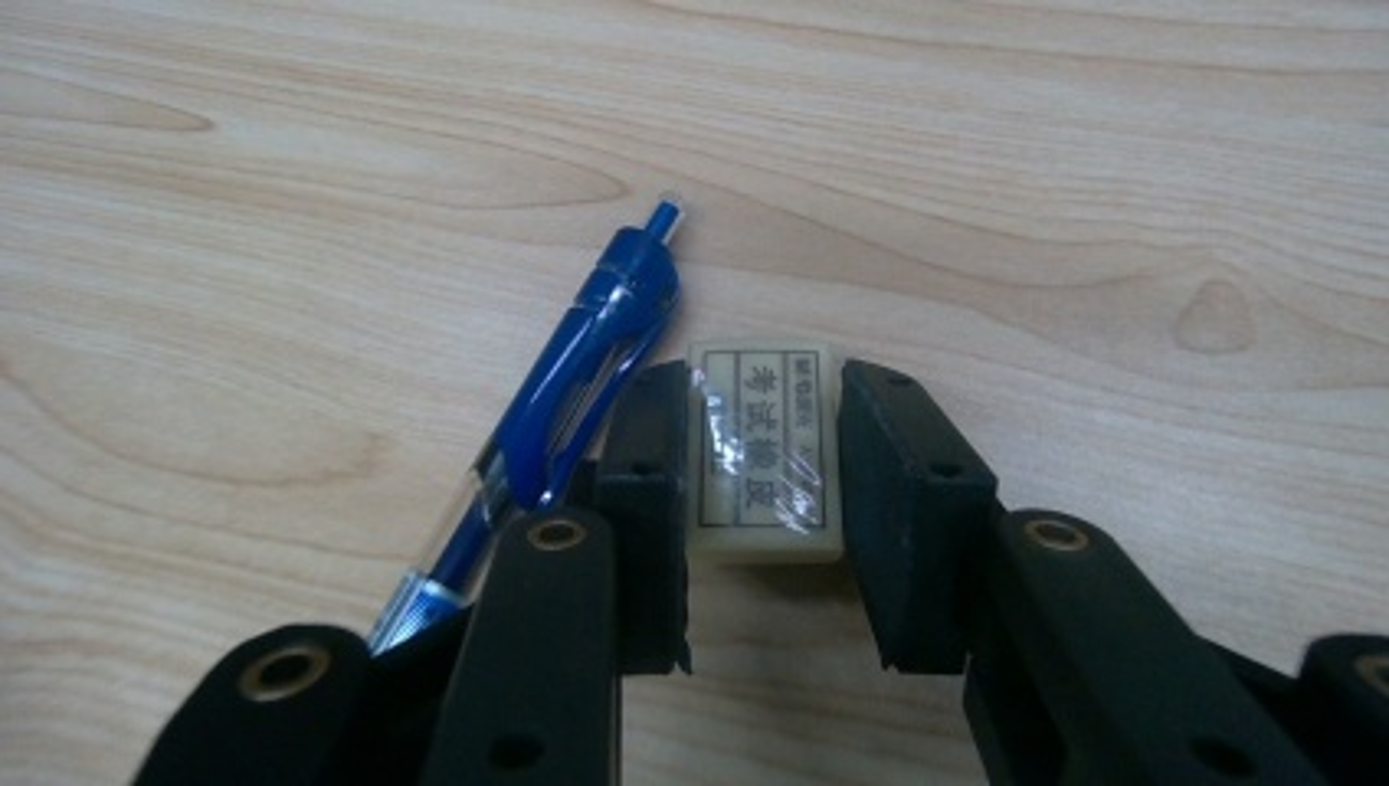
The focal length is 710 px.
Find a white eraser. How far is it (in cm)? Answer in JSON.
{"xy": [761, 453], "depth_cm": 8.8}
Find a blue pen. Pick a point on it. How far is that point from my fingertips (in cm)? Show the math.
Where the fingertips would meet: at (749, 434), depth ≈ 11.2 cm
Blue pen: at (548, 430), depth ≈ 11.2 cm
Ahead = object depth − fingertip depth = 11.2 − 11.2 = 0.0 cm
Right of the fingertips ≈ -3.2 cm
Down from the fingertips ≈ 0.0 cm
Straight-line distance = √(ahead² + right² + down²) = √(0.0² + (-3.2)² + 0.0²) = 3.2 cm
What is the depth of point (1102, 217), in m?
0.127
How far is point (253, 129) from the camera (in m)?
0.156
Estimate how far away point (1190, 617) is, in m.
0.101
